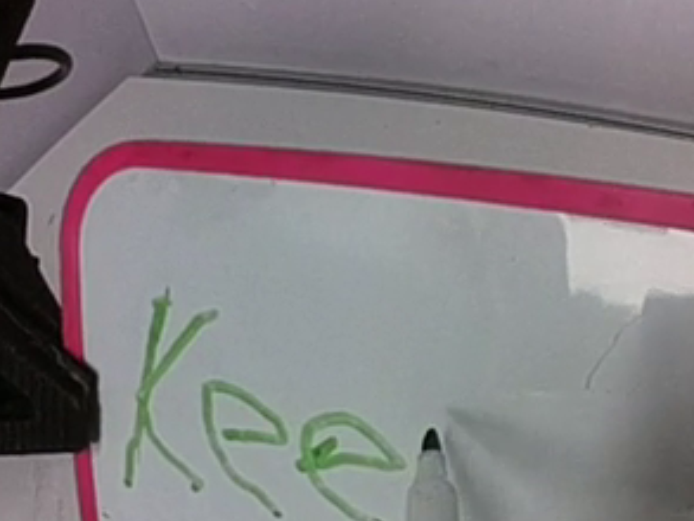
Input: If you measured straight from point [429, 117] to point [209, 214] with a ruler, what would you get? Reply in plain English.
Output: Best guess: 48.1 cm.
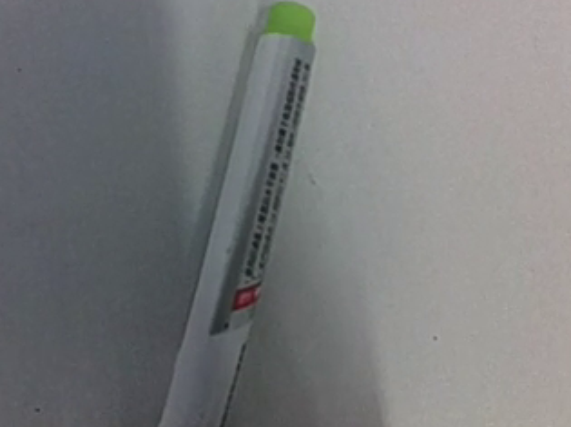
Input: If you measured straight from point [44, 51] to point [410, 149] with a ruler, what would you get? Reply in plain English.
Output: Best guess: 7.3 cm.
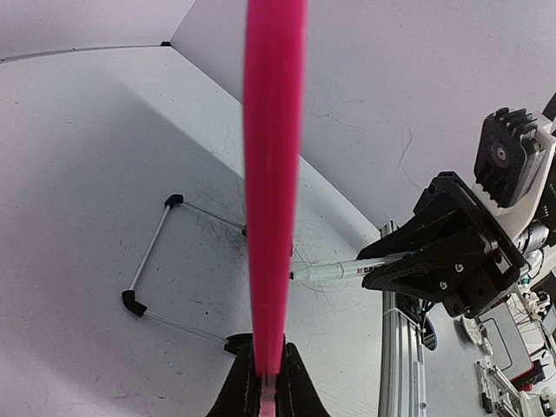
Input: If you measured straight from point [101, 230] to point [468, 306] with a ruler, what would you get? Reply in plain English.
Output: Best guess: 31.5 cm.
